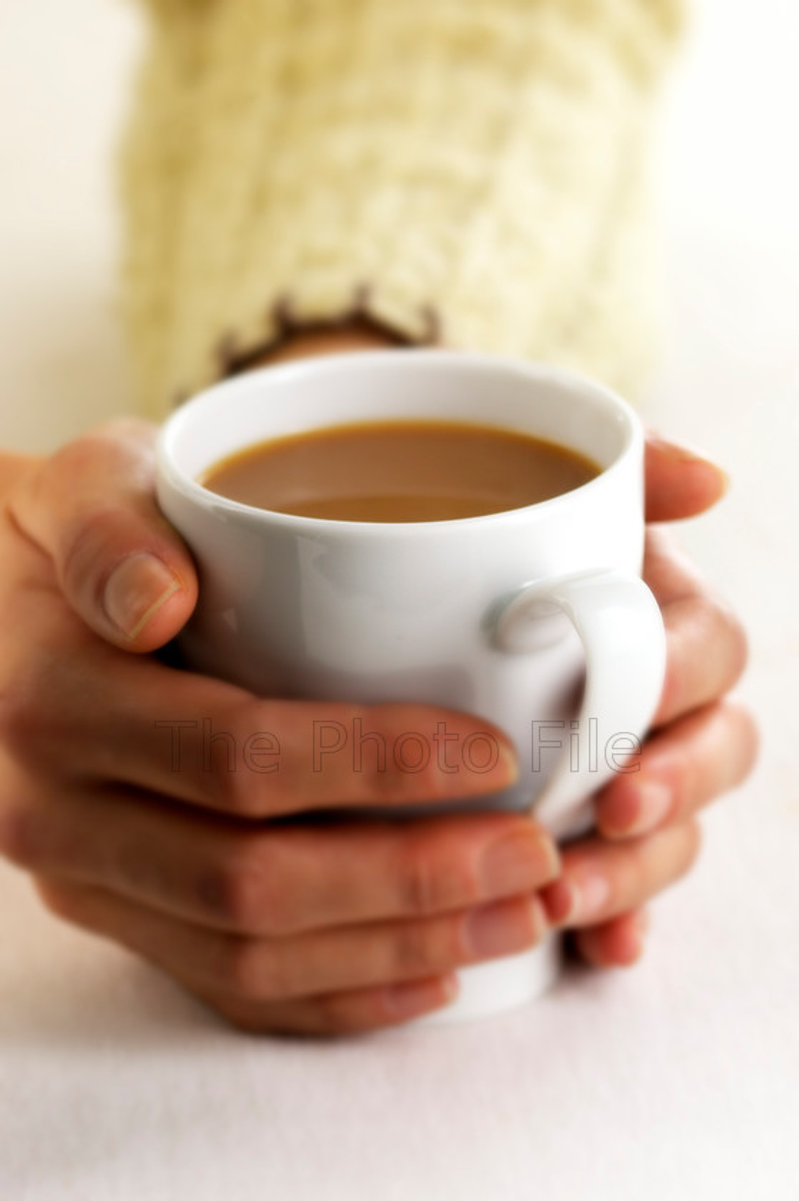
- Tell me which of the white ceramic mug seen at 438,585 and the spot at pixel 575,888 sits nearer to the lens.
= white ceramic mug seen at 438,585
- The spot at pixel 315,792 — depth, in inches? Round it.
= 15
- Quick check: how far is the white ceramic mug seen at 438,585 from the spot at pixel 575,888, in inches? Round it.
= 3
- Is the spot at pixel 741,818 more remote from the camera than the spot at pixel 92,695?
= Yep
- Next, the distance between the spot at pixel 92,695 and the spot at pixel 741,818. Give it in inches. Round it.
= 6
